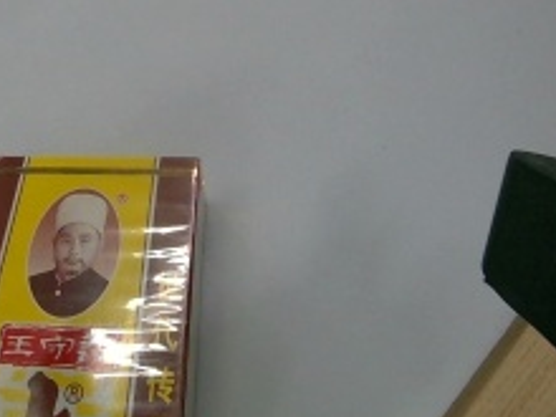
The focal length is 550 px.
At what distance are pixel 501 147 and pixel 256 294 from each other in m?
0.087

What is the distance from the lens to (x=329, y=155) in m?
0.172

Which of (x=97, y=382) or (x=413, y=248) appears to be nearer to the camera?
(x=97, y=382)

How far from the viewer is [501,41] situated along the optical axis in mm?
198

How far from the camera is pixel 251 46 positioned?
0.193 meters

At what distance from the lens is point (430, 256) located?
6.23 inches

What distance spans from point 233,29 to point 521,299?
142 mm

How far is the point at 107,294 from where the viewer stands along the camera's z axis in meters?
0.122

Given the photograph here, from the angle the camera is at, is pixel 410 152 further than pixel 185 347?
Yes

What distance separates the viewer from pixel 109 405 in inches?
4.35

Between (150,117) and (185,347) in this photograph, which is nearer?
(185,347)

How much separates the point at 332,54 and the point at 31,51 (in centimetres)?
10.9

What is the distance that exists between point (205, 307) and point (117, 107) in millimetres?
76

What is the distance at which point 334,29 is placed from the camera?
198mm

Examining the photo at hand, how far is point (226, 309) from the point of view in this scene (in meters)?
0.147

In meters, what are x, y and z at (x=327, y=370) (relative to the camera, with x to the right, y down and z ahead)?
(0.011, 0.040, 0.142)

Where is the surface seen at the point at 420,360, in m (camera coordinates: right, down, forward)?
(0.034, 0.037, 0.145)

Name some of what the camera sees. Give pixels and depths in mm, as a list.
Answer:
- box [61, 342]: 116 mm
